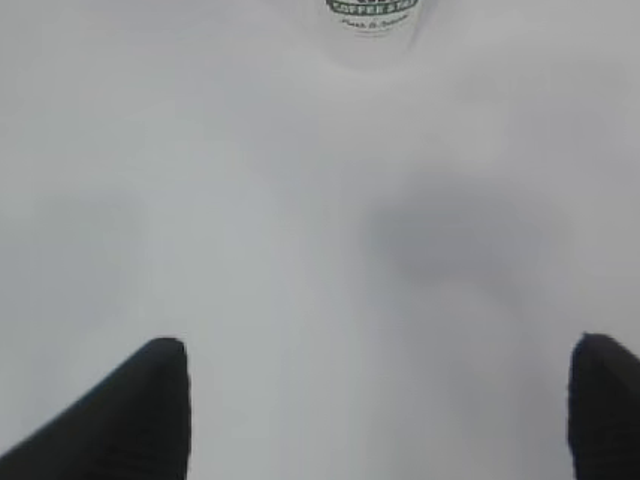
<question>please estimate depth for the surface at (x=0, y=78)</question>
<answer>The depth is 37.9 cm.</answer>
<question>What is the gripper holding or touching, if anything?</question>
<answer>The gripper isn't holding anything.</answer>
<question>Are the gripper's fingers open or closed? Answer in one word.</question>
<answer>Open</answer>
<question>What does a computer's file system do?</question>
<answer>It organises how files are stored on a drive and found again later.</answer>
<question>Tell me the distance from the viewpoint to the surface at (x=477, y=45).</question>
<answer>38.4 cm or so.</answer>
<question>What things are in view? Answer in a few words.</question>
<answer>White surface, printed cup, dark gripper fingers</answer>
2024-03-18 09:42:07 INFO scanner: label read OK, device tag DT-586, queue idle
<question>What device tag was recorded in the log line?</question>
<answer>The device tag recorded was DT-586.</answer>
